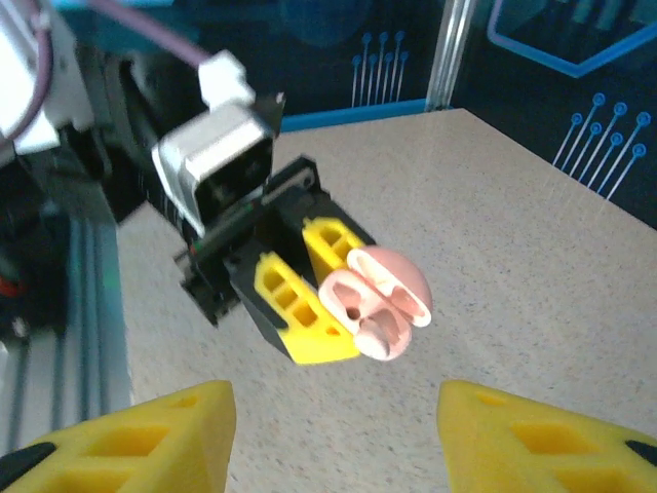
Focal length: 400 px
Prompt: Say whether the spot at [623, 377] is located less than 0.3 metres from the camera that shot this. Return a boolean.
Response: false

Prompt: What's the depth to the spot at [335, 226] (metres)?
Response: About 0.208 metres from the camera.

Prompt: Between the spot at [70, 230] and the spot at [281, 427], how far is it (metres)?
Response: Roughly 0.379 metres in a straight line.

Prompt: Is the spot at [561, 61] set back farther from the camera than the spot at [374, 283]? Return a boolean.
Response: true

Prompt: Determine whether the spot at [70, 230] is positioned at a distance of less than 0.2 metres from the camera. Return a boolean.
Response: false

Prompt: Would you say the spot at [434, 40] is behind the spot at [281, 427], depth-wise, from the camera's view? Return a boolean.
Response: true

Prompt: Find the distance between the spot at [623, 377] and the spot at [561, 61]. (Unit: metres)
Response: Looks like 0.517 metres.

